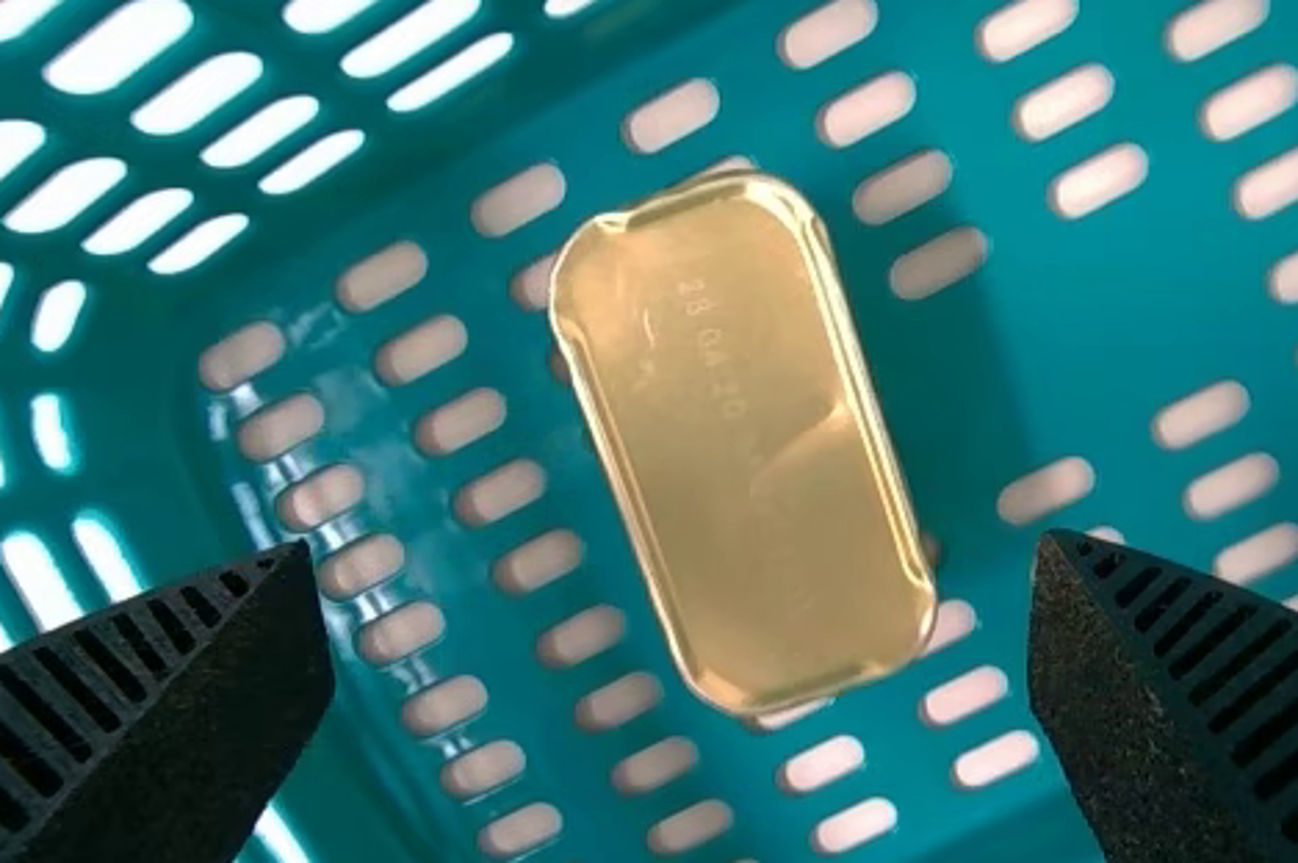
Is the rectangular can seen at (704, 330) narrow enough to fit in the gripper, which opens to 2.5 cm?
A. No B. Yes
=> A.
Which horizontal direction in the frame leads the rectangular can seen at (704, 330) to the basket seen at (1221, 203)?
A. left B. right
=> B.
